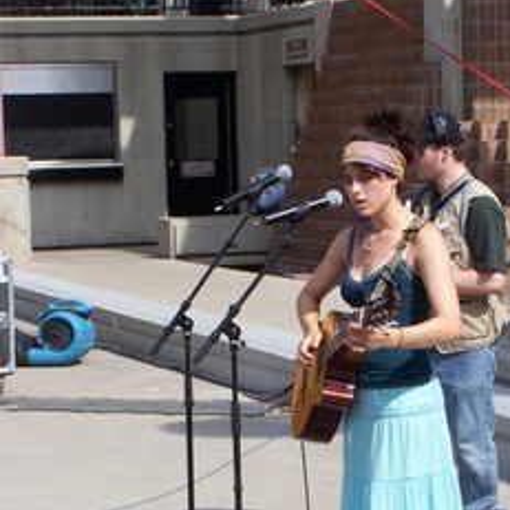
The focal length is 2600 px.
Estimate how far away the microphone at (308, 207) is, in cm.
824.5
